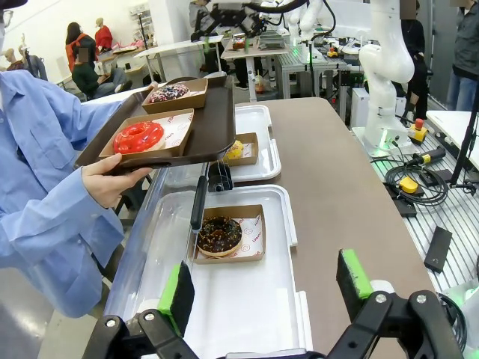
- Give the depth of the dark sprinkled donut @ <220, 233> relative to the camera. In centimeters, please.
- Depth: 51.8 cm.
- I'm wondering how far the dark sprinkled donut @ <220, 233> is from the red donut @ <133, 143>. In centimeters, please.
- It comes to 23.4 cm.
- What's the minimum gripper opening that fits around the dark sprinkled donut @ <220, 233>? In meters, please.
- Something like 0.083 m.
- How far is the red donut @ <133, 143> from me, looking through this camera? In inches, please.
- Its depth is about 16.5 in.
